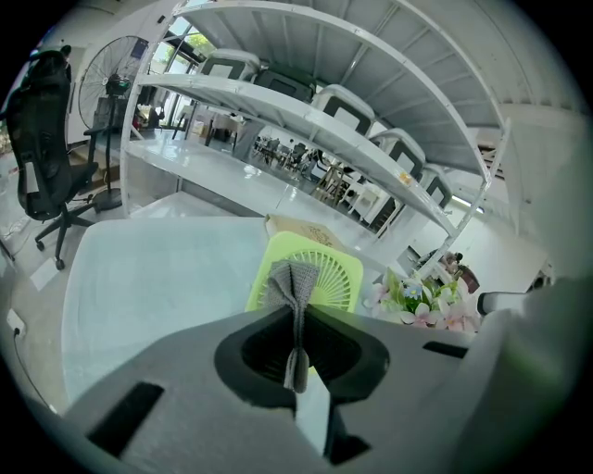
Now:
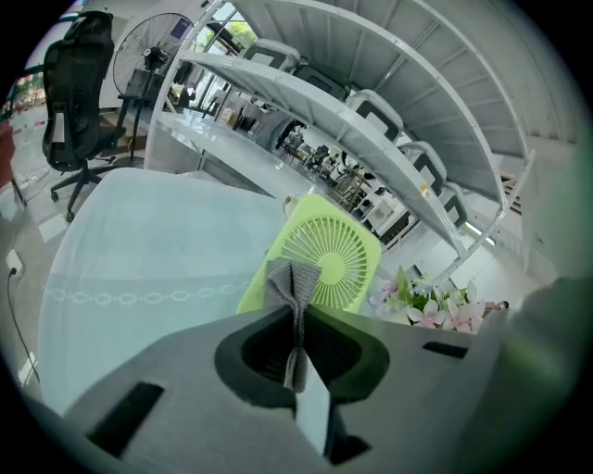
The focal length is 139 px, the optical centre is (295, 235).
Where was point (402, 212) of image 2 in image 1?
[387, 197]
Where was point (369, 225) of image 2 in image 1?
[357, 214]
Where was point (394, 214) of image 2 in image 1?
[379, 199]
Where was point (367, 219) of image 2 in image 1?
[354, 209]
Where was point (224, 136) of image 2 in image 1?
[198, 156]
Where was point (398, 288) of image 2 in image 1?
[390, 289]
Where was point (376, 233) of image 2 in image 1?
[365, 222]
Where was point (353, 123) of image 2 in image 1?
[322, 124]
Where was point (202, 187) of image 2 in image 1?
[177, 226]
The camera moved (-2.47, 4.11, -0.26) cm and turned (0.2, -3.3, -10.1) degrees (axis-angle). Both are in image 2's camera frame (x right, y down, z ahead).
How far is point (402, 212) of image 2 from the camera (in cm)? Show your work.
In image 1: (387, 197)
Lens distortion: too large to triangulate
Depth ≈ 265.9 cm
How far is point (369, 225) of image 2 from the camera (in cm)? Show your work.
In image 1: (357, 214)
Lens distortion: small
With the camera's turn undone = (357, 214) rotated by (-0.2, 3.3, 10.1) degrees = (370, 226)
Disparity in x = 370 - 369 = 1 px, too small to triangulate
Depth ≈ 330.2 cm
